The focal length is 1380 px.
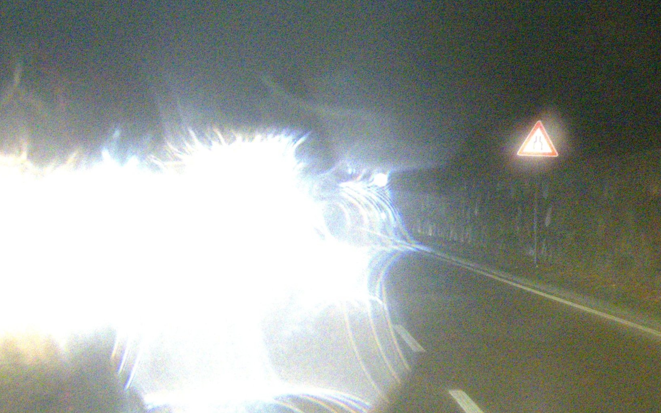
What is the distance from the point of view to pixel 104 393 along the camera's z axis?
10.8 m

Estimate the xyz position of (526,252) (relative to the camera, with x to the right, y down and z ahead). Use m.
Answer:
(4.07, 0.95, 28.51)

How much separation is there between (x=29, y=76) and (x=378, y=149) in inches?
2243

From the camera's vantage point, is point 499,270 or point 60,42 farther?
point 499,270

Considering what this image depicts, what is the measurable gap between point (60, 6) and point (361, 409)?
380 centimetres

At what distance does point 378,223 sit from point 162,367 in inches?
2163

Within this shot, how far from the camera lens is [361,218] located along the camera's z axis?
6727 centimetres

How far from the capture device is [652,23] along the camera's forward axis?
111 ft

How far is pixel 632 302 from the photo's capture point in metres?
19.3

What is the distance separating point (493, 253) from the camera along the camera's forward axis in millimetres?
34213

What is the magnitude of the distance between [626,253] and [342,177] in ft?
145

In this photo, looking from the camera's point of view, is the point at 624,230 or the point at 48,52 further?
the point at 624,230

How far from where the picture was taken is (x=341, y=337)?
15.4 m

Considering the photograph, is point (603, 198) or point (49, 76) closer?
point (49, 76)

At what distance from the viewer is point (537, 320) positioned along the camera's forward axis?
93.2ft

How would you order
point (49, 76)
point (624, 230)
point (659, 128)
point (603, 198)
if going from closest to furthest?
point (49, 76) → point (624, 230) → point (603, 198) → point (659, 128)

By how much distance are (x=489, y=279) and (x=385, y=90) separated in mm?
39061

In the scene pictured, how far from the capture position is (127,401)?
34.1 ft

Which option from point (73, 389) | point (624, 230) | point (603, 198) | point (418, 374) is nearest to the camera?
point (73, 389)

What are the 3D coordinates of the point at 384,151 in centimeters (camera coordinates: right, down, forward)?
(265, -268, 6722)

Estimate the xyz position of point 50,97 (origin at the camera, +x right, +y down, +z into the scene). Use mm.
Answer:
(-2136, -830, 10523)

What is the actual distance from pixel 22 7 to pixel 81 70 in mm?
658

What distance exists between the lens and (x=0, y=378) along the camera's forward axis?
35.2ft
